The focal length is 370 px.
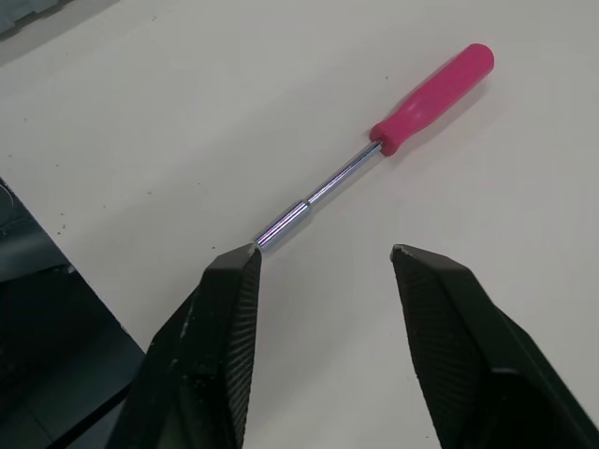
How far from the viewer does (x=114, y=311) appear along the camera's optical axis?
177 millimetres

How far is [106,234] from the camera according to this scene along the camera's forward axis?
0.182m

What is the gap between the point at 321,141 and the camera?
20.5cm

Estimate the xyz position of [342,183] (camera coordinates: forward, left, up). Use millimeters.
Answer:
(203, -23, 24)

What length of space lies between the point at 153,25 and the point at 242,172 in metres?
0.099

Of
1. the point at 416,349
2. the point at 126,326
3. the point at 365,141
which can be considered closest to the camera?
the point at 416,349

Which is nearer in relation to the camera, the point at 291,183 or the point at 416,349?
the point at 416,349

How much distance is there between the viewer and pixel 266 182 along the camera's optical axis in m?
0.197

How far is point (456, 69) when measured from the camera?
206 millimetres

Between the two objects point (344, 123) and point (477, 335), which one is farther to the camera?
point (344, 123)

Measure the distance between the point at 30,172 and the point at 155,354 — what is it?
17.2cm

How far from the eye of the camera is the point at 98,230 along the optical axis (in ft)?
0.598

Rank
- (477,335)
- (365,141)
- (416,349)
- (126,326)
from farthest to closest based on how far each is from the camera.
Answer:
(365,141) > (126,326) > (416,349) > (477,335)

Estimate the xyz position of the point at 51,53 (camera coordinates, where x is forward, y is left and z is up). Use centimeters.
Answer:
(19.2, 13.2, 9.2)

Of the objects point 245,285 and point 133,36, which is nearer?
point 245,285

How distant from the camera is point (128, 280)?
0.591 feet

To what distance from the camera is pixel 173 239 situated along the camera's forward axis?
186mm

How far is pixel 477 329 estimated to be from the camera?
2.42 inches

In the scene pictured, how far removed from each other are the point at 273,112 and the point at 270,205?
0.053 meters

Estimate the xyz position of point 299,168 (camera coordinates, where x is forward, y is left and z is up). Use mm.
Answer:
(200, 0, 31)

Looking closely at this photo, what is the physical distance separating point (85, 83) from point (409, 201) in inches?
7.36

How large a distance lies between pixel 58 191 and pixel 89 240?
30 mm

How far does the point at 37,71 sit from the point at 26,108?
21 mm
